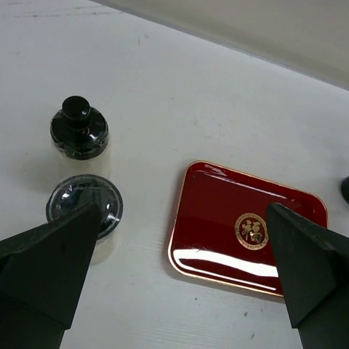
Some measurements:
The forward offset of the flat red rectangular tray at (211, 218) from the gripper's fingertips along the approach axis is 5 in.
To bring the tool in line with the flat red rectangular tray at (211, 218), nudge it right.
